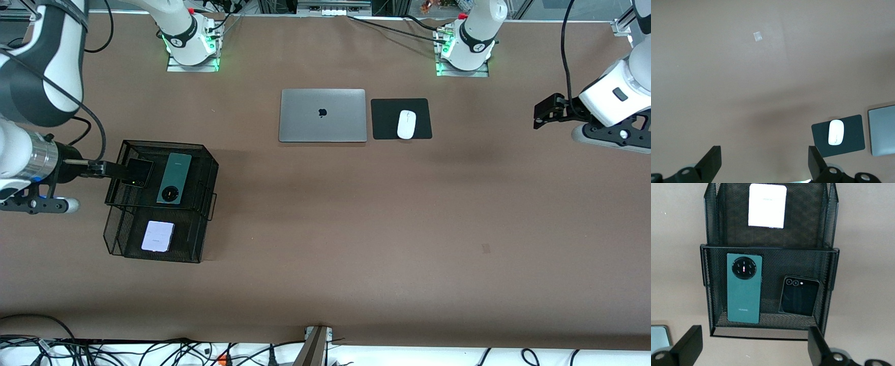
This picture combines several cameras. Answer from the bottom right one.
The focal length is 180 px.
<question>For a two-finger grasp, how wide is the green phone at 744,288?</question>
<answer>about 2.7 inches</answer>
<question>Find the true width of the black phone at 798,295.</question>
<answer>about 2.7 inches</answer>
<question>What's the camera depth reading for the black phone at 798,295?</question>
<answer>about 14.5 inches</answer>
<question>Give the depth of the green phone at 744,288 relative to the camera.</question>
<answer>about 14.4 inches</answer>
